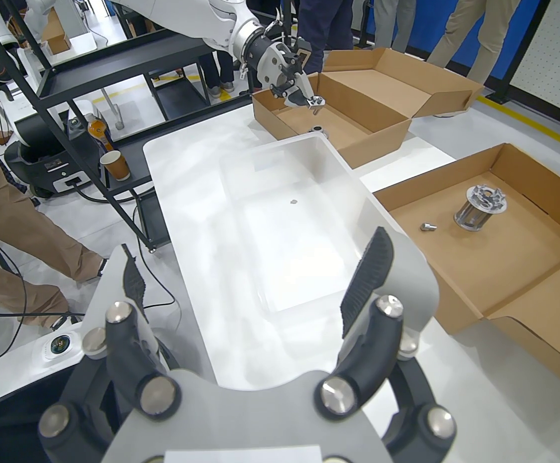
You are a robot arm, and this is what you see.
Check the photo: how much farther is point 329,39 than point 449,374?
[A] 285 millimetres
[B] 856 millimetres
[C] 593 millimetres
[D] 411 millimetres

[B]

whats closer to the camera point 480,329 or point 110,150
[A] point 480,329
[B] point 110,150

[A]

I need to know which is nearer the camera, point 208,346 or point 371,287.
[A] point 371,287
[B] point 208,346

[A]

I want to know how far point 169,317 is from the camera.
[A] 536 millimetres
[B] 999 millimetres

[B]

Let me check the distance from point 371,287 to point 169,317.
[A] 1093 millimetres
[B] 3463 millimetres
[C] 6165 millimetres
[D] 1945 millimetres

[A]

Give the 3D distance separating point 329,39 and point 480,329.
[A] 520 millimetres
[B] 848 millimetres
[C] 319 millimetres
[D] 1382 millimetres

[D]

